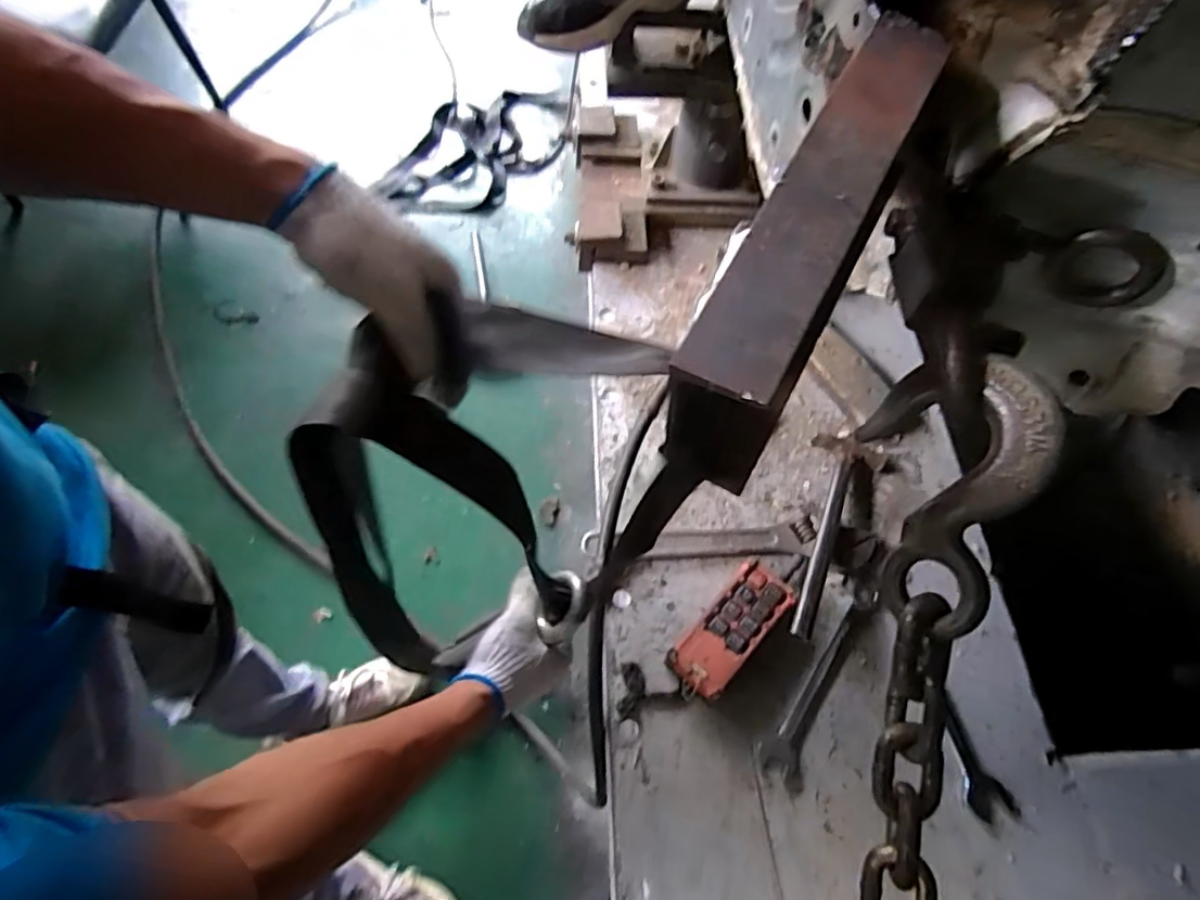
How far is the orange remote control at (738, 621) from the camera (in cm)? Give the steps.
Edge pixels: (775, 576), (682, 686)
Actual size across the view ≈ 16.4 cm
Size in pixels = √((775 − 682)² + (686 − 576)²) = 144 px
Focal length ≈ 640 px
Distance = focal length × actual size / size in pixels = 640 × 16.4 / 144 = 72.9 cm
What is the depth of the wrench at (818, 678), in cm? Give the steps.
Edge pixels: (864, 589), (784, 784)
Actual size across the view ≈ 23.9 cm
Size in pixels = √((864 − 784)² + (784 − 589)²) = 211 px
Distance = focal length × actual size / size in pixels = 640 × 23.9 / 211 = 72.5 cm
